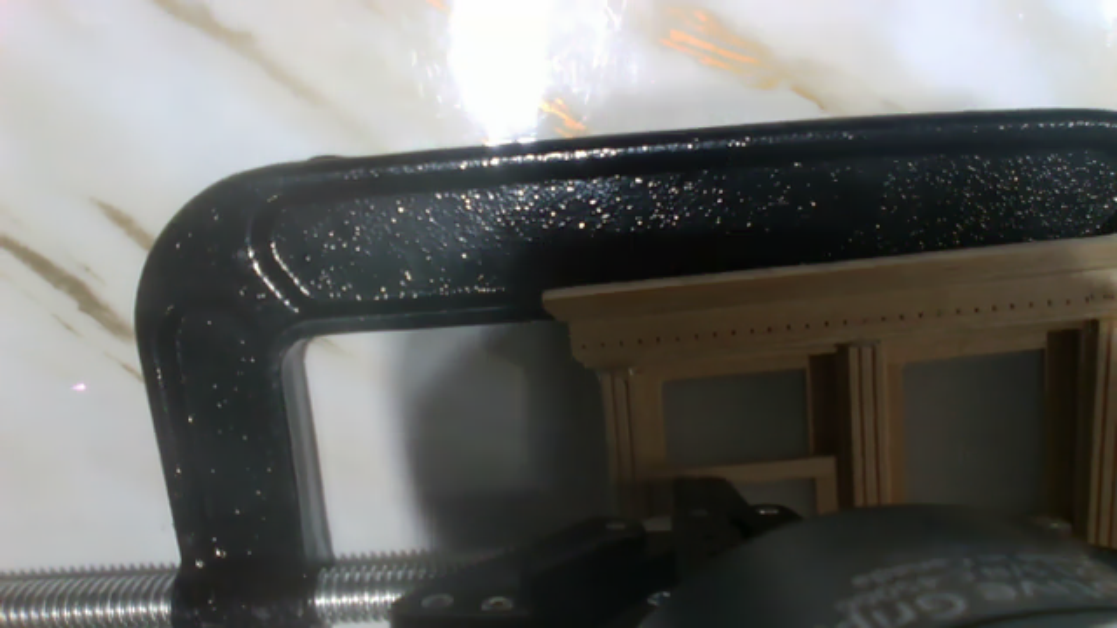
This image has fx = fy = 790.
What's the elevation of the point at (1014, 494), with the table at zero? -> 0.7 in.
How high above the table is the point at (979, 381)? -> 0.6 in.
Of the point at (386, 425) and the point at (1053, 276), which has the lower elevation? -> The point at (386, 425).
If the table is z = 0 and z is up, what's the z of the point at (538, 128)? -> 0.0 in.
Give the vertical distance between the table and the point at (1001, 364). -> 0.6 in.
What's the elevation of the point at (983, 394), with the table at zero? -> 0.6 in.
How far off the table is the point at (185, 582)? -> 0.7 in.
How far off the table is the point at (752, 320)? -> 1.2 in.
